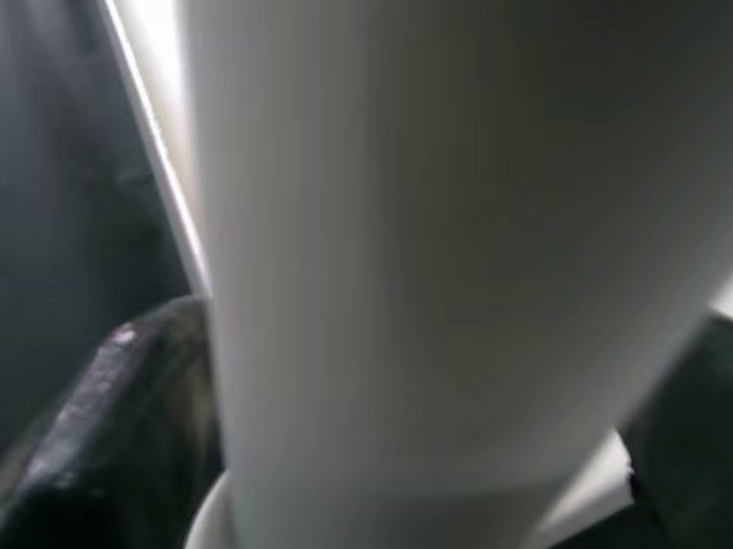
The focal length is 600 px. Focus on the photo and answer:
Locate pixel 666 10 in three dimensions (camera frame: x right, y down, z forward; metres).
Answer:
(0.024, -0.021, 0.046)

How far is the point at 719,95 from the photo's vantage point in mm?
52

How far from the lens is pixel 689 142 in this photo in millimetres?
53

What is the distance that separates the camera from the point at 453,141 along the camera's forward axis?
0.167 feet

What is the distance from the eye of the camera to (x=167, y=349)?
0.239 ft

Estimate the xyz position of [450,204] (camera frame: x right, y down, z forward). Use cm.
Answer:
(0.7, -0.6, 5.2)

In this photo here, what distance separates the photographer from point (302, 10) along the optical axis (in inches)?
2.50

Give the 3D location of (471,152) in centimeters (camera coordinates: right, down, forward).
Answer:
(0.9, -1.0, 5.1)

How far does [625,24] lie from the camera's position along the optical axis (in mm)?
46

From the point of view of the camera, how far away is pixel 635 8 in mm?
46

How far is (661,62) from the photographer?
0.157 feet

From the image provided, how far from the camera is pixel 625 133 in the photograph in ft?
0.162

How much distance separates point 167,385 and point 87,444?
0.040ft
